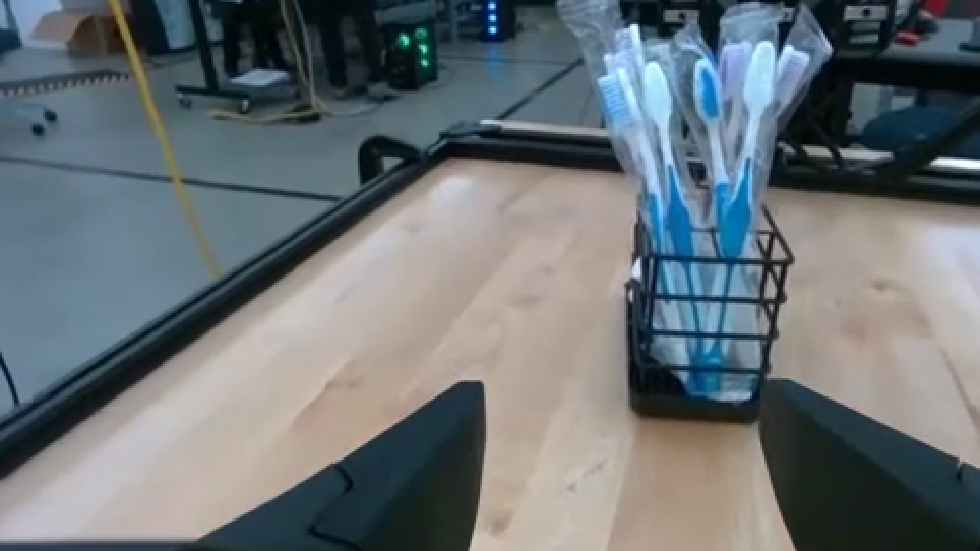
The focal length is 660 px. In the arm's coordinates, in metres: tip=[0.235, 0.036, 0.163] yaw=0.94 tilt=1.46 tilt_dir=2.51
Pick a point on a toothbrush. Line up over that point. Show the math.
Toothbrush: pixel (659, 104)
Where the gripper would land: below the image
Gap right in the image ≈ 0.040 m
Gap up in the image ≈ 0.249 m
Image right, in the arm's axes = (cos(yaw), sin(yaw)) = (cos(0.94), sin(0.94)) = (0.590, 0.808)
Image up, in the arm's axes = (-sin(yaw), cos(yaw)) = (-0.808, 0.590)
Move = gap right × image right + gap up × image up = 0.040 × (0.590, 0.808) + 0.249 × (-0.808, 0.590) = (-0.178, 0.179) m
Target = tip + move = (0.235, 0.036) + (-0.178, 0.179) = (0.057, 0.215) m
Length of the move = √((-0.178)² + 0.179²) = 0.252 m
Already lined up (within 0.02 m)? 0.252 ≥ 0.02, so no
